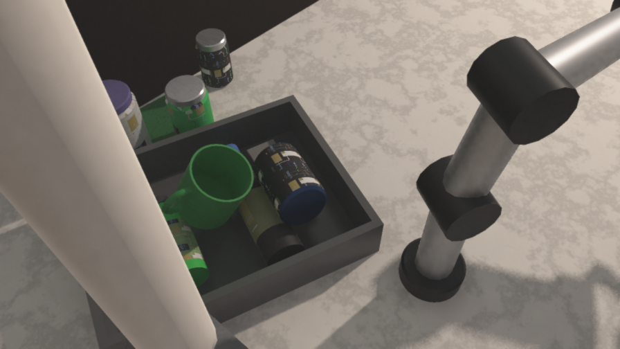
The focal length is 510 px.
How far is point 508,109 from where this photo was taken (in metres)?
0.460

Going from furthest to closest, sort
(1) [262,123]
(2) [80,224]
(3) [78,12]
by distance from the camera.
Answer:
(3) [78,12] → (1) [262,123] → (2) [80,224]

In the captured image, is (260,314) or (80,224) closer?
(80,224)

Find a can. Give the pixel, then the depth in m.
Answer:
(289, 183), 0.709 m

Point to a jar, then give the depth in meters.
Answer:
(187, 103), 0.827 meters

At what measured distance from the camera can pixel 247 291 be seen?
685 mm

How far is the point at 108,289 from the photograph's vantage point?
329mm

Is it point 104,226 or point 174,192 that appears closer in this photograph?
point 104,226

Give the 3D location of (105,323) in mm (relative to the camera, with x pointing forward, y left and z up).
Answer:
(648, 258, -188)

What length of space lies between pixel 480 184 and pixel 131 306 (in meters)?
0.373

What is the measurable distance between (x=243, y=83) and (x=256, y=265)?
413 mm

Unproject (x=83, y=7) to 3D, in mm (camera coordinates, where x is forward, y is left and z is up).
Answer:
(1132, 498, 366)

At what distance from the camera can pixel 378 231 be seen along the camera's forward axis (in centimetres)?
73.7

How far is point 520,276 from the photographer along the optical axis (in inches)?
29.82

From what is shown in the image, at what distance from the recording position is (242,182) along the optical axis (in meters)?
0.764

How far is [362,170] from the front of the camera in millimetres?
885

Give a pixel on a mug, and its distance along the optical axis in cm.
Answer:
(216, 180), 81.0 cm

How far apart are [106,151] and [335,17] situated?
983mm

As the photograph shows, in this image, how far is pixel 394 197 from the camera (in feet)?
2.788

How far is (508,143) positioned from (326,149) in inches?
13.90
